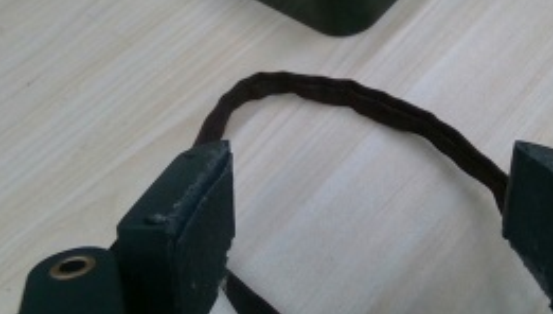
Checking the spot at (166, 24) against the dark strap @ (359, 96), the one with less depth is the dark strap @ (359, 96).
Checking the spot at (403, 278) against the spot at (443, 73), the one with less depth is the spot at (403, 278).
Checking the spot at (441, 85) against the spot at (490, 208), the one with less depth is the spot at (490, 208).
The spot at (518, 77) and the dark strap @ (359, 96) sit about 6.6 cm from each other.
